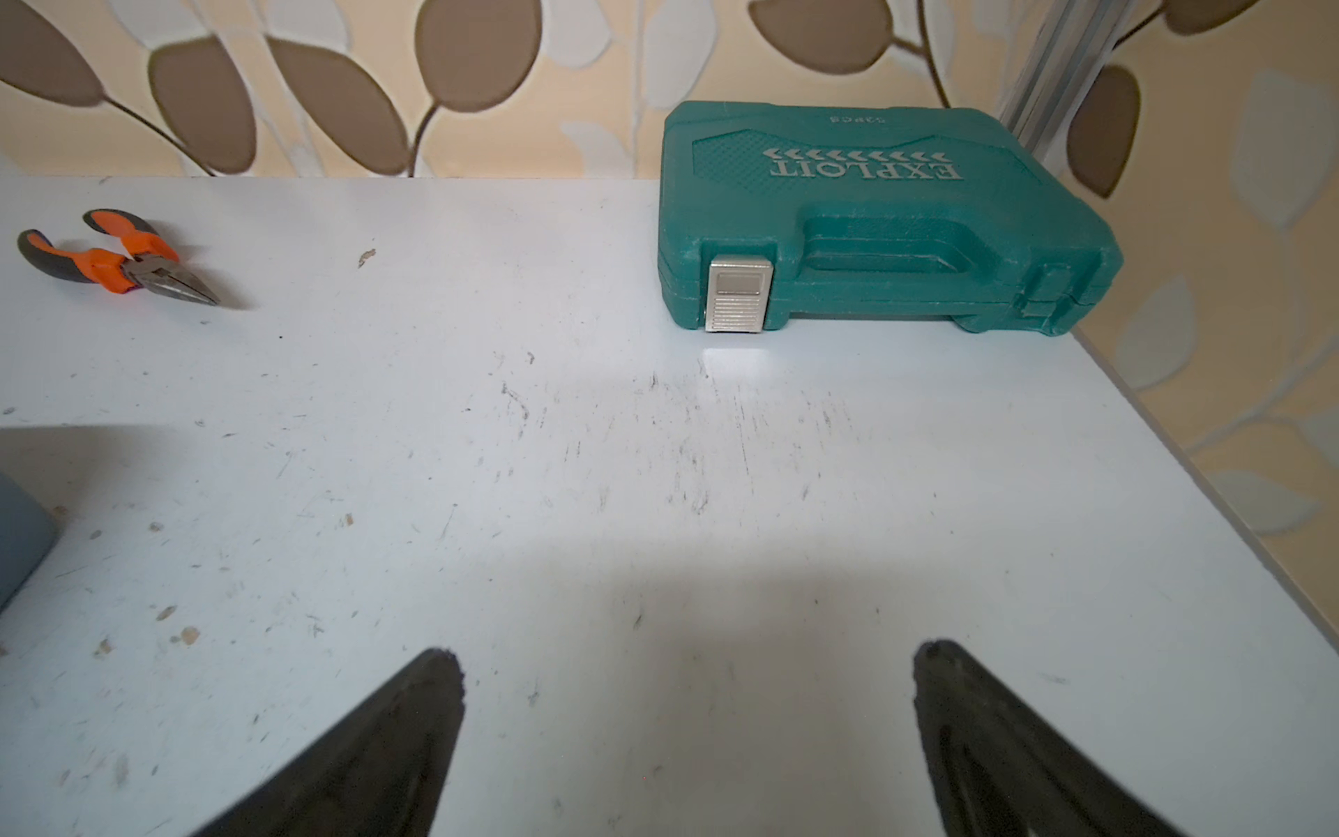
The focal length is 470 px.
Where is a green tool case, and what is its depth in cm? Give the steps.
Location: (853, 213)
Endpoints: (660, 214), (1107, 226)
Size in pixels = √((1107 - 660)² + (226 - 214)²) = 447 px
True size ≈ 24.7 cm
Depth = focal length × true size / size in pixels = 470 × 24.7 / 447 = 26.0 cm
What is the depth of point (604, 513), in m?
0.20
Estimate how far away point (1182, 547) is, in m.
0.20
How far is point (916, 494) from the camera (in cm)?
20.9
